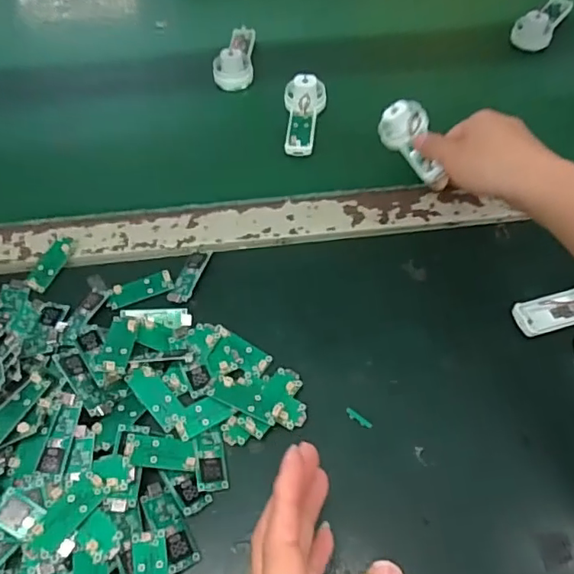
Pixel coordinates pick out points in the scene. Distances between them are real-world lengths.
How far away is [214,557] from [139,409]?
104 mm

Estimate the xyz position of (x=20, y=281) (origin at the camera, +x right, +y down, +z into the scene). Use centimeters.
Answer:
(-20.4, -0.4, 41.5)

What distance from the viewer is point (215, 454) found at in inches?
13.46

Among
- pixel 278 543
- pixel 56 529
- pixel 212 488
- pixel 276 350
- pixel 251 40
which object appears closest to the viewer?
pixel 278 543

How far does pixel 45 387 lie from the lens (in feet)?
1.140

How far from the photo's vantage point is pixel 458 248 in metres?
0.422

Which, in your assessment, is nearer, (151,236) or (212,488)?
(212,488)

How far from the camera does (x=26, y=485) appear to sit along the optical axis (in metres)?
0.315

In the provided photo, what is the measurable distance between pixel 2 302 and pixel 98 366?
104 mm

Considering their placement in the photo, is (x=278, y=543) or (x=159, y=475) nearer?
(x=278, y=543)

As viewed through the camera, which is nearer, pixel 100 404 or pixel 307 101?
pixel 100 404

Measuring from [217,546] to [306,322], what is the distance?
157 mm

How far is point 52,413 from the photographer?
13.19 inches

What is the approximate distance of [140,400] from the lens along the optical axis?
361mm

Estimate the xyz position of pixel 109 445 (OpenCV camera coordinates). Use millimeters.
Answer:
(-109, 97, 334)

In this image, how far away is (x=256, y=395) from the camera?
14.00 inches

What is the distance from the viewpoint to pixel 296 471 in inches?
9.57

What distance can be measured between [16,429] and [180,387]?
0.330ft

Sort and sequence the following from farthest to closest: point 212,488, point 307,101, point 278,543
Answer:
point 307,101 > point 212,488 > point 278,543

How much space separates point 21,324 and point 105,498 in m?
0.152

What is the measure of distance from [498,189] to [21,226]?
0.376 meters

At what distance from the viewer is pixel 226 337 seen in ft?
1.265

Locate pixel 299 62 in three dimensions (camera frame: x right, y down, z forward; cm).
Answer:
(1.4, -24.6, 59.6)
